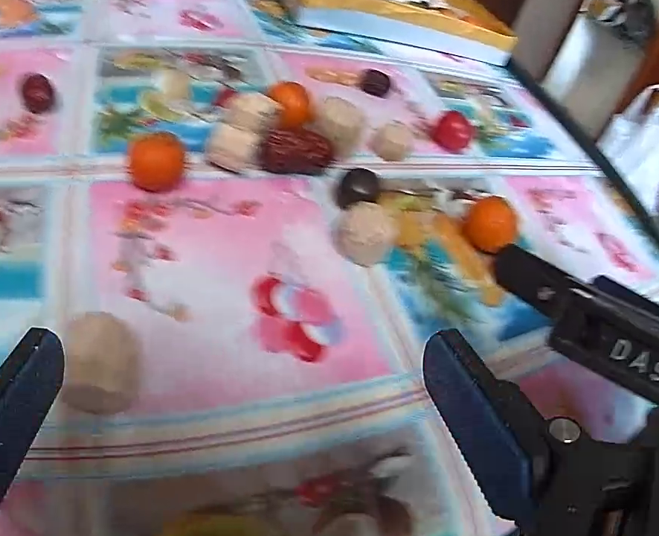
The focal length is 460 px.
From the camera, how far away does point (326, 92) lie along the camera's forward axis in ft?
1.088

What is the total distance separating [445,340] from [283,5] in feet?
1.452

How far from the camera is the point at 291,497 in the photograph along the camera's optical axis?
0.497 feet

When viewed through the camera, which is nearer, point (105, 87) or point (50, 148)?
point (50, 148)

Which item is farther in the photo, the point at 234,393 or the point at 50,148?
the point at 50,148

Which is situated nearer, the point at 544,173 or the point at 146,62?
the point at 146,62

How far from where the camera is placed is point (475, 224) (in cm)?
26.5

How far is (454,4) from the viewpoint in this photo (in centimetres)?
56.5

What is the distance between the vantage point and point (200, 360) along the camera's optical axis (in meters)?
0.175

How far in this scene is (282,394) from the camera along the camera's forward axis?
0.178 metres

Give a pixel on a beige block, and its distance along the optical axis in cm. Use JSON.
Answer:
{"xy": [100, 363], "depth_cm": 14.3}

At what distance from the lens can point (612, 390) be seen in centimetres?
23.1

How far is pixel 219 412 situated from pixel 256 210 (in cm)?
11.1

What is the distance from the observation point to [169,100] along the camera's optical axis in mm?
269

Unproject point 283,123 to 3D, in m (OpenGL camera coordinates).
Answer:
(-0.027, 0.086, -0.263)

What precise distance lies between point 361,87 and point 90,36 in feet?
0.739

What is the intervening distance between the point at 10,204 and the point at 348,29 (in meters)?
0.358

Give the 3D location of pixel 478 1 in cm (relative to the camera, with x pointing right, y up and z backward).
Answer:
(59.0, 92.9, -140.6)
